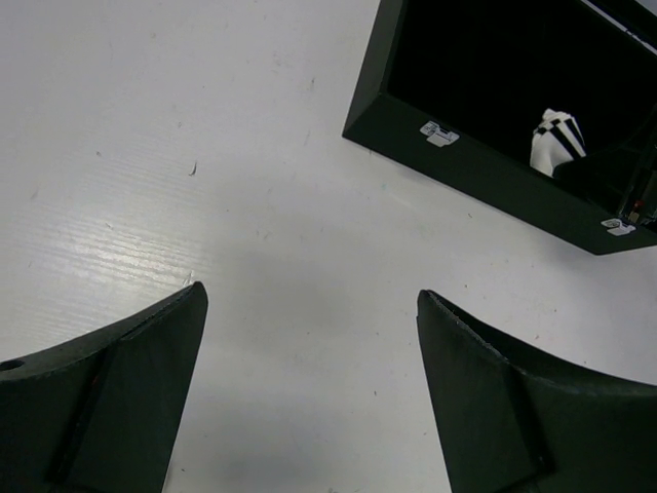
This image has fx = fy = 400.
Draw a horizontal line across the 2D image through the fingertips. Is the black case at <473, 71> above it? Yes.
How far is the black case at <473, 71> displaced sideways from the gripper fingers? 15.2 cm right or so.
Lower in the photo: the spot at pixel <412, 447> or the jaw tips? The spot at pixel <412, 447> is lower in the photo.
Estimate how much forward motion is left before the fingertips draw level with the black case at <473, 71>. Something like 32.1 cm.
